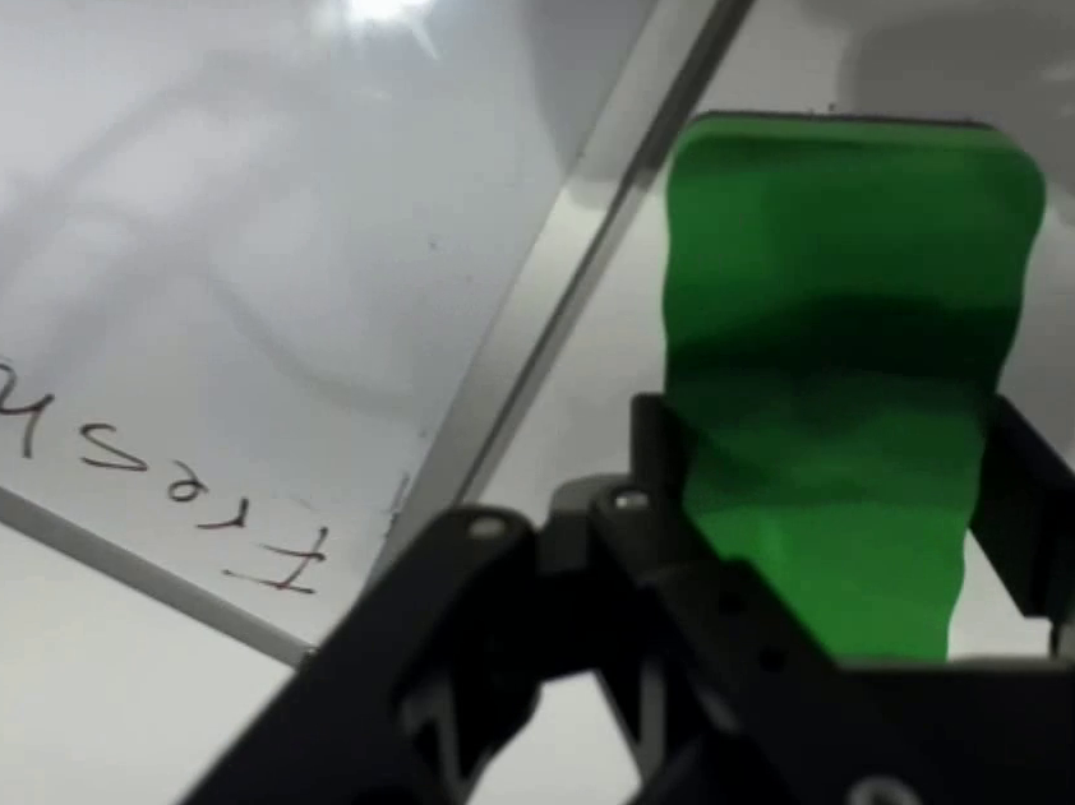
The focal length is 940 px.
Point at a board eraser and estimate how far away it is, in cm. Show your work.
Pixel: (854, 231)
Opposite edges: (665, 380), (994, 397)
Size in the image = sqrt((994 - 665)**2 + (397 - 380)**2) = 329 px
Real size ~ 5.2 cm
Depth = focal length * real size / size in the image = 940 * 5.2 / 329 = 14.9 cm
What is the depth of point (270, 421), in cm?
26.2
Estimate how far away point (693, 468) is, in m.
0.16
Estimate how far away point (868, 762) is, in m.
0.07
